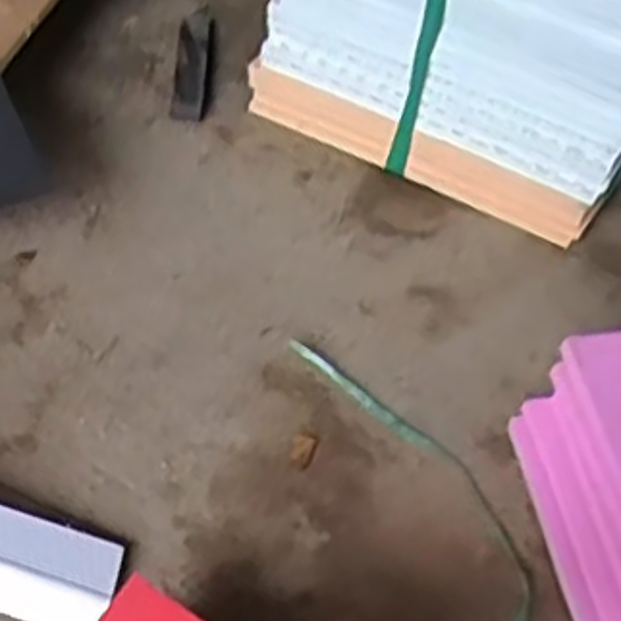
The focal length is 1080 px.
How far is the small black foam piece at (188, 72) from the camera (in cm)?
93.9
